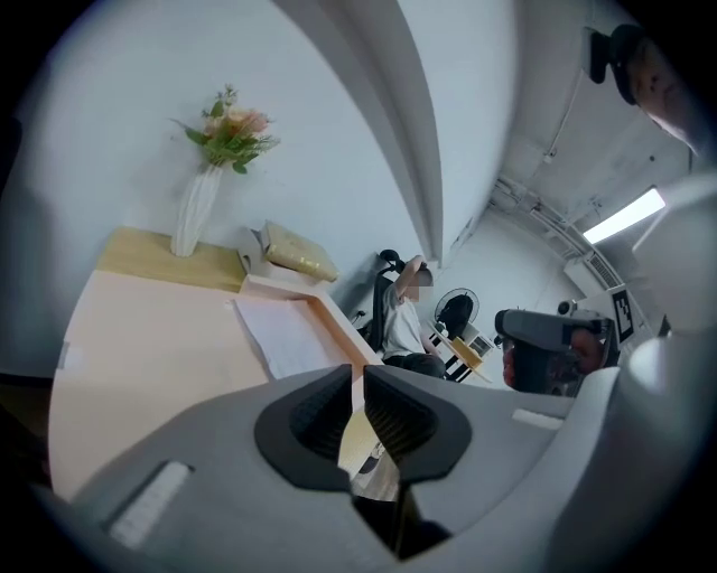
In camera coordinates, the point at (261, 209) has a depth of 445 mm.
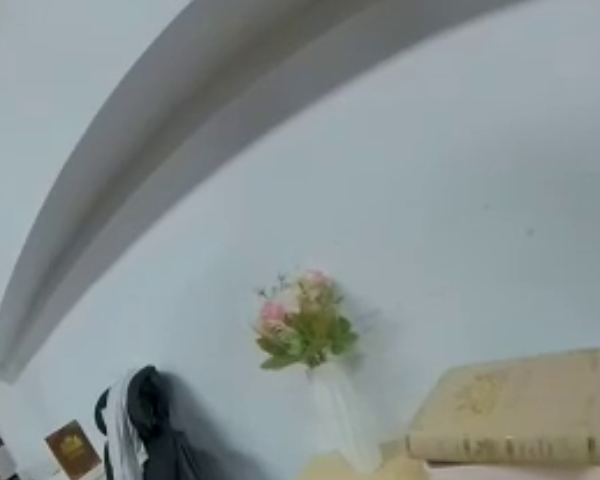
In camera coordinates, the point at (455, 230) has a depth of 479 mm.
